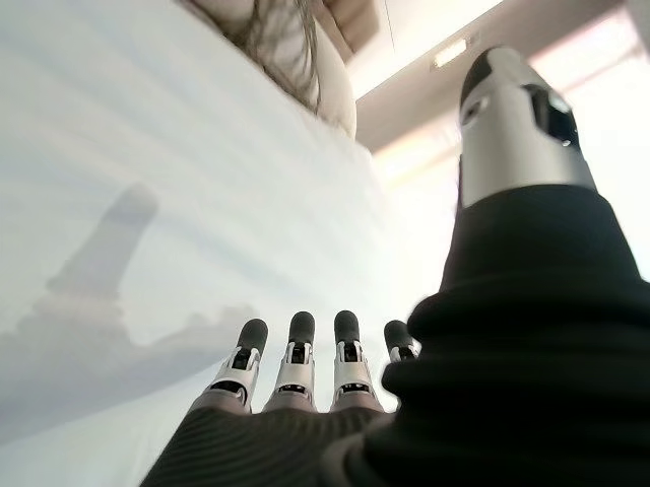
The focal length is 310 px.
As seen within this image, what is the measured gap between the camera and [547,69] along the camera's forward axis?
6.593ft

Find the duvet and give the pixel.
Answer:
(152, 203)

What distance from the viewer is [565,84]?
1999 millimetres

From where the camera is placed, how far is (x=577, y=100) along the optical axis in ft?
6.543
